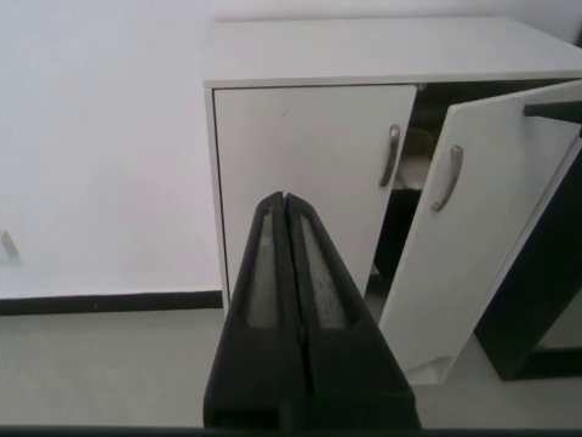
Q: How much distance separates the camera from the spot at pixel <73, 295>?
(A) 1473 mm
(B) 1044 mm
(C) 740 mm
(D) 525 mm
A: B
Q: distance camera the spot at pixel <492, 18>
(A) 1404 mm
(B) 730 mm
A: B
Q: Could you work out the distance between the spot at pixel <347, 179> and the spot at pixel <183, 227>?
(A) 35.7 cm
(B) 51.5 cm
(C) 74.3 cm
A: B
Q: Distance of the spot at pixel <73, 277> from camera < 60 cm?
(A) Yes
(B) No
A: B
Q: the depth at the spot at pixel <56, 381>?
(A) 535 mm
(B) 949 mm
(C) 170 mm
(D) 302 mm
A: B
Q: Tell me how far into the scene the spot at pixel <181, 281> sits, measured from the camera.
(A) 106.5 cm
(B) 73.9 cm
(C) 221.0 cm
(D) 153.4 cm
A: A
